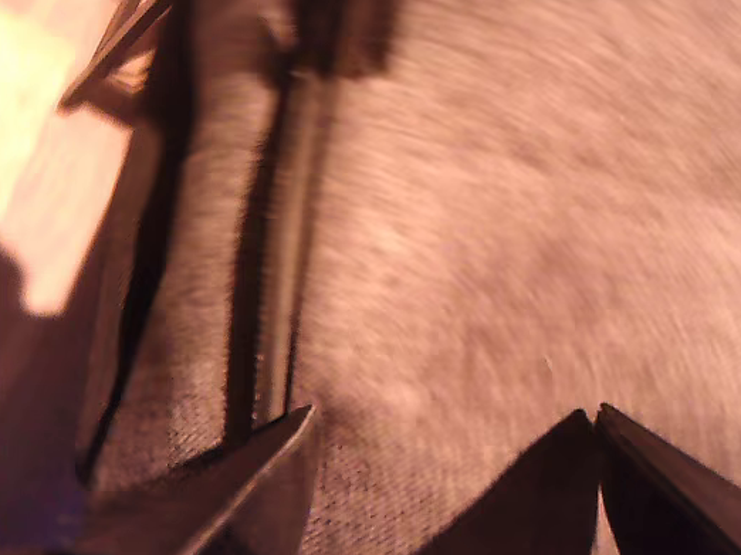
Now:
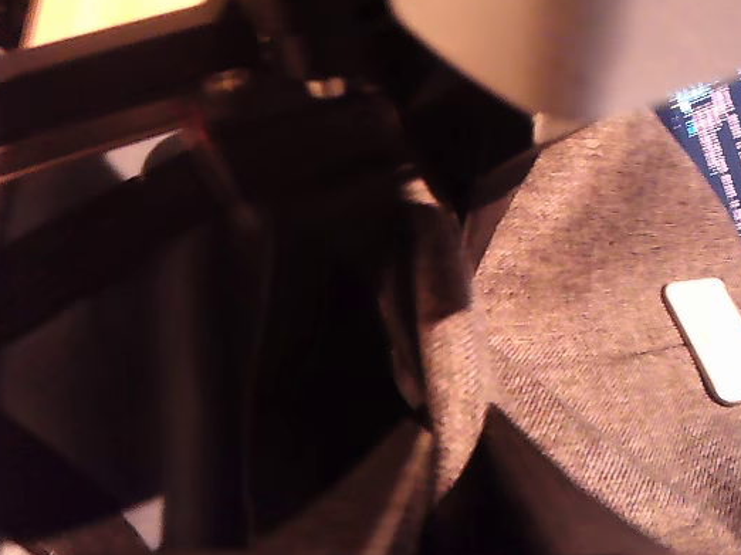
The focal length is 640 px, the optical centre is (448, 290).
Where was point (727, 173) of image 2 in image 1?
out of view
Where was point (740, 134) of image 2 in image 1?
out of view
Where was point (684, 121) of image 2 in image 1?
out of view
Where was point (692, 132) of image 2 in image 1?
out of view
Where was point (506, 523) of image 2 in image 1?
on the gripper
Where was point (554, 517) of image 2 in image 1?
on the gripper
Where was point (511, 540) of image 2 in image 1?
on the gripper
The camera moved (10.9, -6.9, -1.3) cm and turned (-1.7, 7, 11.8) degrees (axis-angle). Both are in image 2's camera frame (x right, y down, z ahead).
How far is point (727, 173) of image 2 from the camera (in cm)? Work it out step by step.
In image 1: out of view, so can't triangulate
Estimated depth ≈ 52.1 cm
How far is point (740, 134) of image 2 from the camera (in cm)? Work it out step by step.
In image 1: out of view, so can't triangulate
Estimated depth ≈ 50.9 cm
